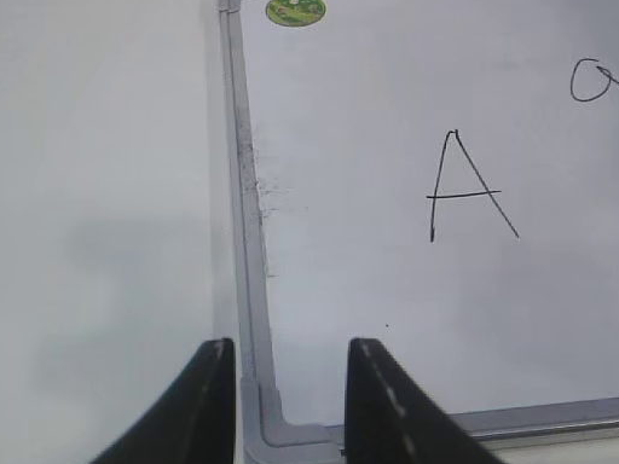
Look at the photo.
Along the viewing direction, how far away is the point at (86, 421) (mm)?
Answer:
317 millimeters
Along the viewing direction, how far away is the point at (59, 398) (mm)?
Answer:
325 millimeters
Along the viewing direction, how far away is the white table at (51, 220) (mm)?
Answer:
401 millimeters
